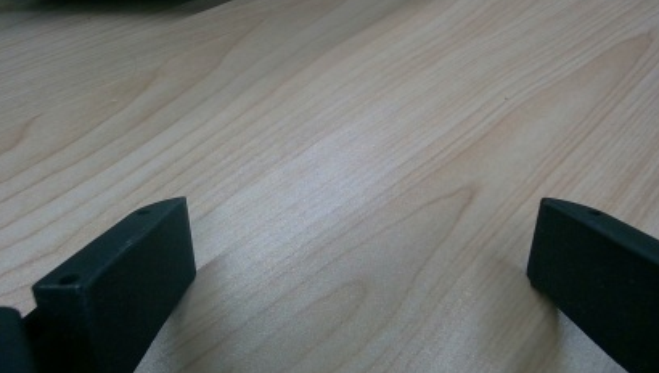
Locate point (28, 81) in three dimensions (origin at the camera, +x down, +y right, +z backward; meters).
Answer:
(-0.038, -0.108, -0.124)

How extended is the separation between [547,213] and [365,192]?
0.043 meters

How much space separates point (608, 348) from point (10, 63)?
0.651ft

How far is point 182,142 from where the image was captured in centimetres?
10.6

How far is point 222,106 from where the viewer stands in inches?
4.58

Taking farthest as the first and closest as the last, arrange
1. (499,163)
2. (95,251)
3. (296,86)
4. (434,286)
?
(296,86)
(499,163)
(434,286)
(95,251)

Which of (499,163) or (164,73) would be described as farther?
(164,73)

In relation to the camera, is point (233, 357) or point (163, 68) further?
point (163, 68)

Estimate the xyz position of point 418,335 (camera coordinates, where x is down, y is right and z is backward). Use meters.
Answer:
(0.031, 0.019, -0.073)

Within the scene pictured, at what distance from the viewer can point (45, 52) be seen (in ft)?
0.445

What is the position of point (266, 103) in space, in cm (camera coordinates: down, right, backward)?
(-2.8, -2.1, -11.7)

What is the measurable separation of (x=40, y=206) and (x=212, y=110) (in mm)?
54

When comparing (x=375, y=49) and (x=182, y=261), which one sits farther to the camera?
(x=375, y=49)

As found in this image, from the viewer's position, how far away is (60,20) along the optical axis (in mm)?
151

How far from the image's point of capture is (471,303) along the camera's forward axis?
7.7cm

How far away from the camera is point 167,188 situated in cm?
9.6

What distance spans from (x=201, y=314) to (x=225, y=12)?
13.3 centimetres

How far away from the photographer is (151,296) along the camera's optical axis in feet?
0.206

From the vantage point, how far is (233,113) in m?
0.114

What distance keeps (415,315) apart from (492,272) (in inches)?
0.87

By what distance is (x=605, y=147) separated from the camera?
105 mm

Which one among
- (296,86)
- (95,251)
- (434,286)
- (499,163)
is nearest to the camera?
(95,251)

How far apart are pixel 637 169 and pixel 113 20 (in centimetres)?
20.2
